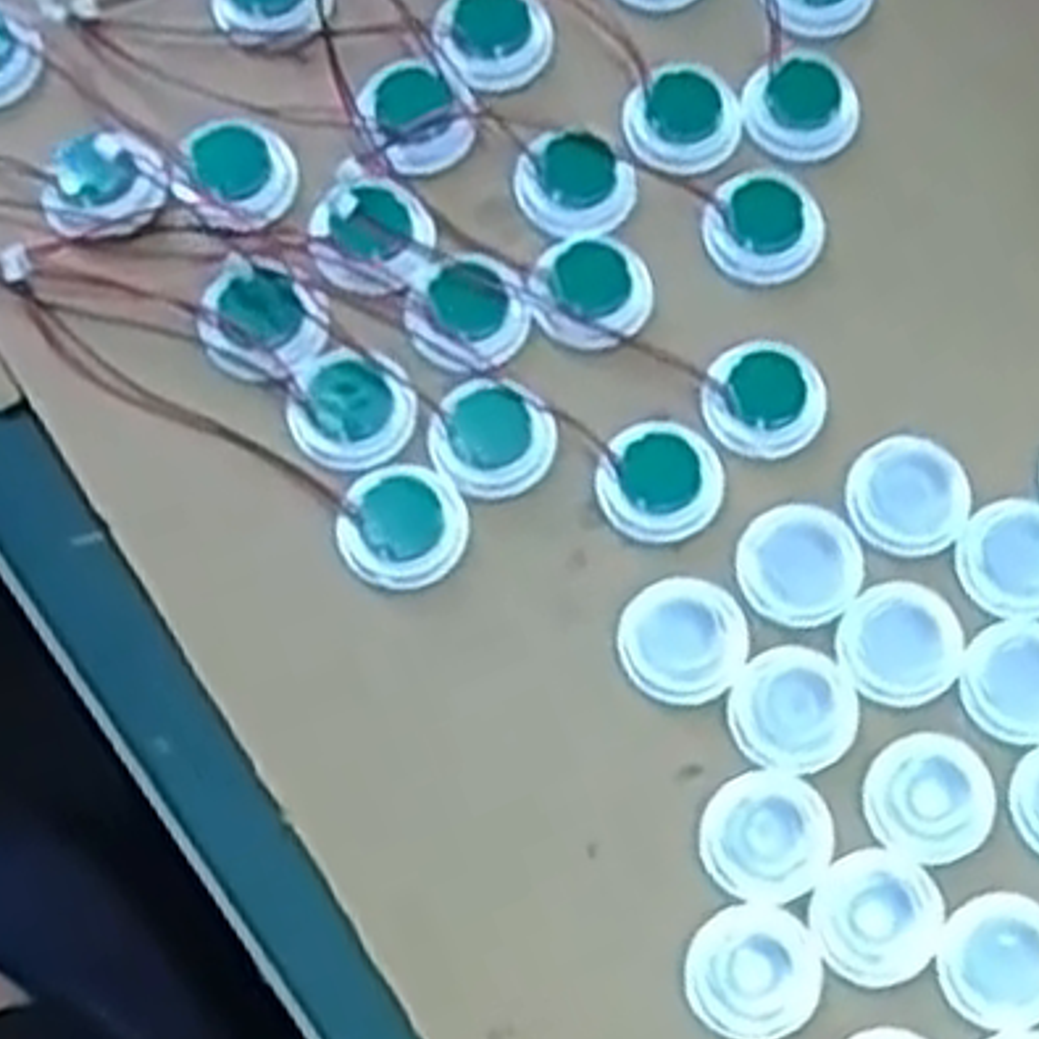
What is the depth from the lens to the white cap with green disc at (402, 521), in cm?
32.1
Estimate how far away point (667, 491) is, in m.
0.326
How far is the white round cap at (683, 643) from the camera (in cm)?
32.2
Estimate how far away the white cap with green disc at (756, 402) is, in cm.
33.3
